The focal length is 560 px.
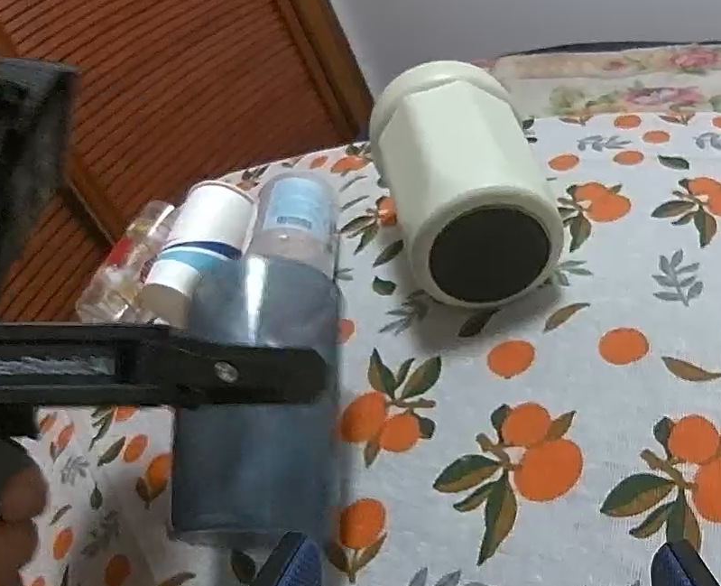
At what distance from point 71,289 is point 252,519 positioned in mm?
893

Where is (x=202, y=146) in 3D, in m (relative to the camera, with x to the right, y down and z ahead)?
(-0.338, -0.311, 1.113)

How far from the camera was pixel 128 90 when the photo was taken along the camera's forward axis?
961mm

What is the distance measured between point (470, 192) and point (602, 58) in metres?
1.25

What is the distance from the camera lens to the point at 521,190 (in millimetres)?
218

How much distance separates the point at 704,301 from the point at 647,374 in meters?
0.05

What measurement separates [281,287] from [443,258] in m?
0.07

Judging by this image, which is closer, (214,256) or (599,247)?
(599,247)

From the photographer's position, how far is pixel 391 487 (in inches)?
8.22

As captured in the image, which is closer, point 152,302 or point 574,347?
point 574,347

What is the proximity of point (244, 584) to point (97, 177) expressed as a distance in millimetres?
900

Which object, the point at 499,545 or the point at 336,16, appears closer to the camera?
the point at 499,545

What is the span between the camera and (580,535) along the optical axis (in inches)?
6.25

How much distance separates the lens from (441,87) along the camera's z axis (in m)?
0.29

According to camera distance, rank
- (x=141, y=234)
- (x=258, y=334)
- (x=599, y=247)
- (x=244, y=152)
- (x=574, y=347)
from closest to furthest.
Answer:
(x=258, y=334) → (x=574, y=347) → (x=599, y=247) → (x=141, y=234) → (x=244, y=152)

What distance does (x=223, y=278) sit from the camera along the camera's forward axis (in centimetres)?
20.6

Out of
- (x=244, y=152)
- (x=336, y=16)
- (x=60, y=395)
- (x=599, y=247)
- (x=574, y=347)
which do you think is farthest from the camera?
(x=336, y=16)

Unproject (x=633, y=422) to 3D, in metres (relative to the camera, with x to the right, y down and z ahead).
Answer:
(0.099, 0.046, 0.182)

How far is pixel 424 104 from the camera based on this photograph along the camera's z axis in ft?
0.92

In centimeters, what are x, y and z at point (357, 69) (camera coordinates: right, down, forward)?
(-5.5, -103.4, 243.2)

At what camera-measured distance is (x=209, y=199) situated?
379 millimetres

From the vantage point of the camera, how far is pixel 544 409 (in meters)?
0.20

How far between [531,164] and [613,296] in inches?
2.79
